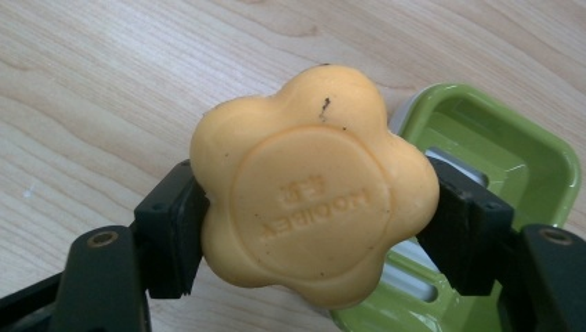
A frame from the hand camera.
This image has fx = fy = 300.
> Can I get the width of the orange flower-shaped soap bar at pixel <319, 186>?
2.3 inches.
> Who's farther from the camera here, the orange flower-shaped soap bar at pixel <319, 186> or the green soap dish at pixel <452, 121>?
The green soap dish.
